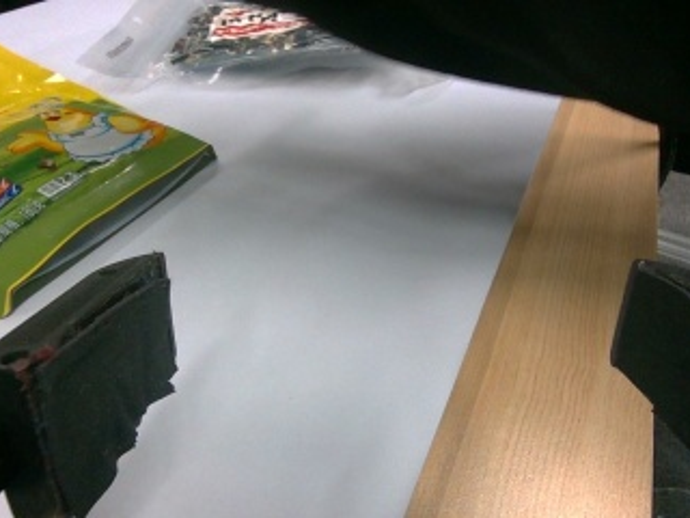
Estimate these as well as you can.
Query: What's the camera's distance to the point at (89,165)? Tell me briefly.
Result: Depth: 22.4 cm.
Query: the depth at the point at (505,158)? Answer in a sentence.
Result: The point at (505,158) sits about 27.9 cm away.
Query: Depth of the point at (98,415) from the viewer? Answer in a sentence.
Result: The depth is 6.9 cm.
